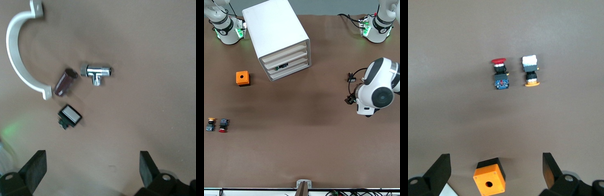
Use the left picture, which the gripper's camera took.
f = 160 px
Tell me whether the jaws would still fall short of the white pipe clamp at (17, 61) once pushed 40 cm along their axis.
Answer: no
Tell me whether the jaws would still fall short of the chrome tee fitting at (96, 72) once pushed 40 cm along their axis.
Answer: no
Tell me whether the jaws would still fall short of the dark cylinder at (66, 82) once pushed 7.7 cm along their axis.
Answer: yes
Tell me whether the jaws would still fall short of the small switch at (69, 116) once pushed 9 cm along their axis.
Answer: yes
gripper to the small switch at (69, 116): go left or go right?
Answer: left
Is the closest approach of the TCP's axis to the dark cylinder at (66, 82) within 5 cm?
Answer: no
